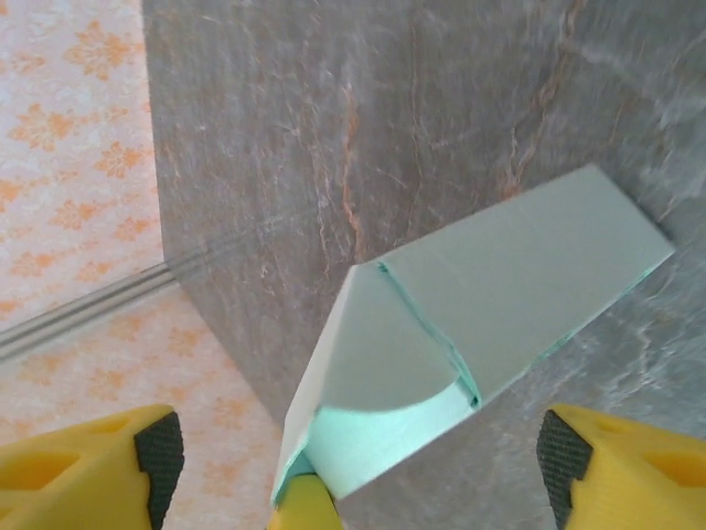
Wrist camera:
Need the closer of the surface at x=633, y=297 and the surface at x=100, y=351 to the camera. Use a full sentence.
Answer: Looking at the surface at x=633, y=297 and the surface at x=100, y=351, the camera sits closer to the surface at x=633, y=297.
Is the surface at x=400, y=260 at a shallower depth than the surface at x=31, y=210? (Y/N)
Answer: Y
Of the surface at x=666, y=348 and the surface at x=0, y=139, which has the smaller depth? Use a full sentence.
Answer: Comparing the surface at x=666, y=348 with the surface at x=0, y=139, the nearer to the camera is the surface at x=666, y=348.
